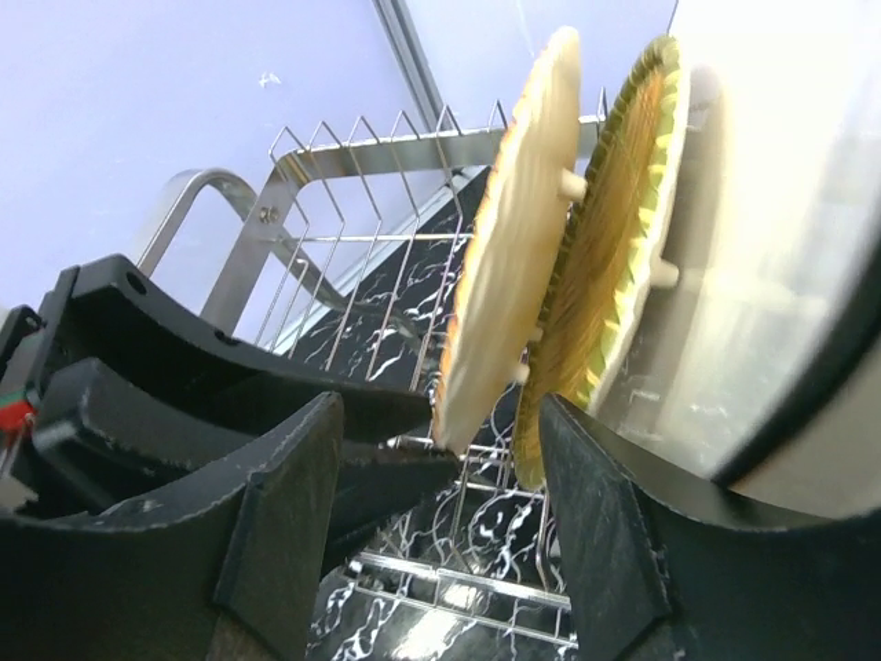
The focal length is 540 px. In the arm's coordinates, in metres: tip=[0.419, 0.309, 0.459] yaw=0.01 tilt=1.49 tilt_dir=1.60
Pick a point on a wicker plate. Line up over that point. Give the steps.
Wicker plate: pixel (533, 182)
Where the gripper would land: (587, 622)
Offset right in the image ≈ 0.036 m (measured parallel to the ground, though from here the point appears left of the landing spot)
Offset up in the image ≈ 0.049 m
Image right, in the arm's axes = (cos(yaw), sin(yaw)) = (cos(0.01), sin(0.01)) = (1.000, 0.010)
Image up, in the arm's axes = (-sin(yaw), cos(yaw)) = (-0.010, 1.000)
Move = offset right × image right + offset up × image up = 0.036 × (1.000, 0.010) + 0.049 × (-0.010, 1.000) = (0.036, 0.049) m
Target = tip + move = (0.419, 0.309) + (0.036, 0.049) = (0.455, 0.358) m
Length of the move = √(0.036² + 0.049²) = 0.061 m
Lined up already (within 0.02 m)? 0.061 ≥ 0.02, so no
